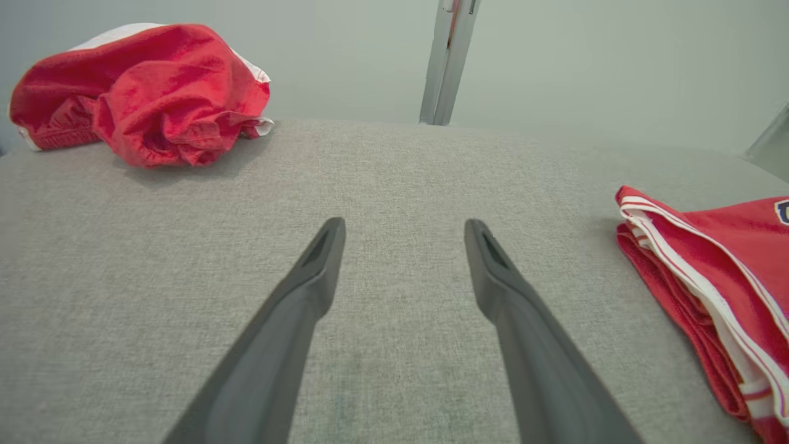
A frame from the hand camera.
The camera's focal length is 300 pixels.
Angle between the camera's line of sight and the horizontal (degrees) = 44 degrees
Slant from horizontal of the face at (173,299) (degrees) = 0 degrees
